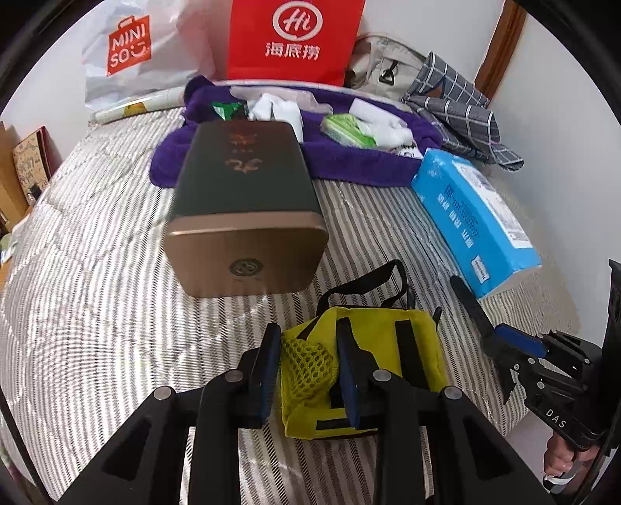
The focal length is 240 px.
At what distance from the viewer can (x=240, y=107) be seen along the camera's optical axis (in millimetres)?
244

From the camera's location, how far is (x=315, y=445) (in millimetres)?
111

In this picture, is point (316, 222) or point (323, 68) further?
point (323, 68)

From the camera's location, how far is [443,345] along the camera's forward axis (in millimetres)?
157

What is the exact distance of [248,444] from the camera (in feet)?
0.343

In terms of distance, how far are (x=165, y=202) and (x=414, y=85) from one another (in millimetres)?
501

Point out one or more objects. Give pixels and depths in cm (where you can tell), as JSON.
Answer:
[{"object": "gold lid", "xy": [245, 218], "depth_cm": 10.1}, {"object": "grey-and-white striped quilt", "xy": [97, 272]}, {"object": "white plastic shopping bag", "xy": [132, 54]}, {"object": "strap", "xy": [470, 303], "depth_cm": 17.3}, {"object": "red paper bag", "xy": [291, 39]}, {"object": "grey checked cloth", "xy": [458, 113], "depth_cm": 28.2}]

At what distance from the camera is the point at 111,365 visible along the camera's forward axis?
0.106 m

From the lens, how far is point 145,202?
0.175 metres

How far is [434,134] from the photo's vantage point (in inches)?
11.08

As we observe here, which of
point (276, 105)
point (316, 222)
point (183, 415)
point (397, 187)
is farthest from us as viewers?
point (397, 187)

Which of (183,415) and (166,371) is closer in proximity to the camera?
(183,415)

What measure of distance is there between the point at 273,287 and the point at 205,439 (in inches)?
4.11

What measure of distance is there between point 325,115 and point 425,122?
0.174m

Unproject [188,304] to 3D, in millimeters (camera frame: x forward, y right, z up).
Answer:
(139, -76, -22)

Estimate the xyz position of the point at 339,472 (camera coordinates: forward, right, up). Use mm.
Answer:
(102, 19, -119)

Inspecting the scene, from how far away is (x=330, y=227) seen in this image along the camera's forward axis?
195 mm

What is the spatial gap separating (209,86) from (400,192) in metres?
0.314
